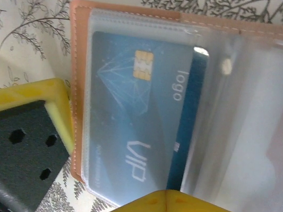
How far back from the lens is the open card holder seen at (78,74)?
4.5 inches
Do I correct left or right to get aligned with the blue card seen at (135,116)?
left
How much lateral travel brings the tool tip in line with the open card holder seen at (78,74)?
left 1.9 inches
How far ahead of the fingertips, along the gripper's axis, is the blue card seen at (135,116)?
0.6 inches
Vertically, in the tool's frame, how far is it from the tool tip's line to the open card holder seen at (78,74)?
up 1.9 inches
